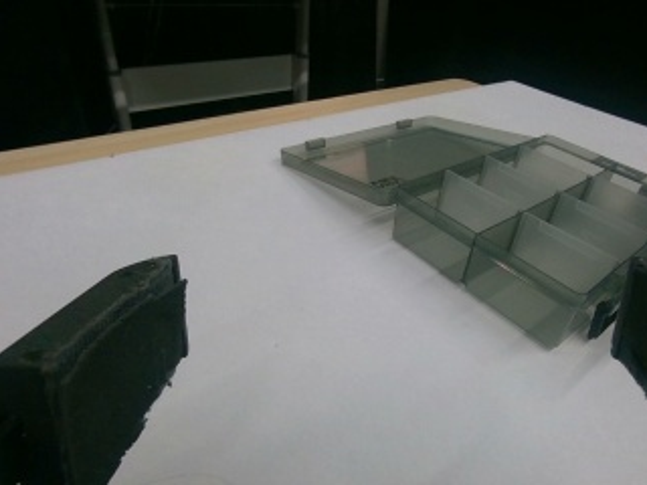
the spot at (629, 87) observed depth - 76.9 cm
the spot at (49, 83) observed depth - 102.6 cm
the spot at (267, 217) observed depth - 31.9 cm
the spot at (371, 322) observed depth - 23.9 cm
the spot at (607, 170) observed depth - 33.6 cm
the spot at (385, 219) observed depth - 32.4 cm
